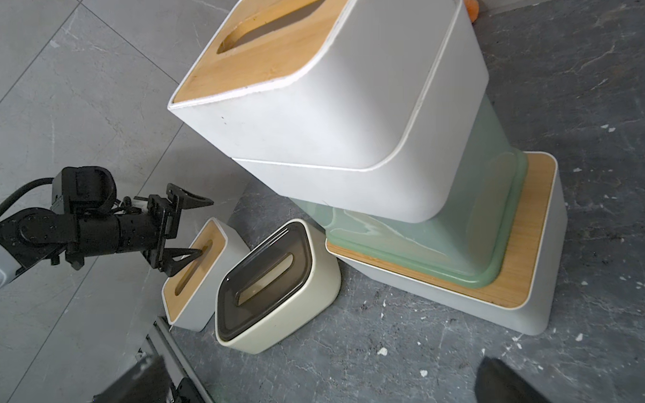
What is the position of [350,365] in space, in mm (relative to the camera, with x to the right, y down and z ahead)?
(34, 186, 398)

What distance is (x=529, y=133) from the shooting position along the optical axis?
382mm

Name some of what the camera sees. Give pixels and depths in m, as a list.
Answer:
- bamboo-lidded white box (321, 67): 0.121 m

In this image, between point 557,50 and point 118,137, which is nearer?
point 557,50

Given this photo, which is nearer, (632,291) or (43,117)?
(632,291)

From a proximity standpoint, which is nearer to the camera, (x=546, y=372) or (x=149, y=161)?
(x=546, y=372)

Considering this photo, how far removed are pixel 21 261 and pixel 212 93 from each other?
0.377m

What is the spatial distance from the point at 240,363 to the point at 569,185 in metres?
0.497

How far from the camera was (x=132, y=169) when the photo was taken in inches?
26.09

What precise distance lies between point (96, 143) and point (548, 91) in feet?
2.463

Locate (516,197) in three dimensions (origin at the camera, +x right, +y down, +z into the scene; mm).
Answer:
(160, -4, 262)

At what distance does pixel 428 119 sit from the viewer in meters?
0.168

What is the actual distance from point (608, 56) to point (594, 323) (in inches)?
11.33

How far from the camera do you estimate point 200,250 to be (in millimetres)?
611

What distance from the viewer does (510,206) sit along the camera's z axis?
26.0 cm

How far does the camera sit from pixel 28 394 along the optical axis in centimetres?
61.2

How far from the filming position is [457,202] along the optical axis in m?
0.204

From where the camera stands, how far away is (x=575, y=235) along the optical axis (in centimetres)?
30.8
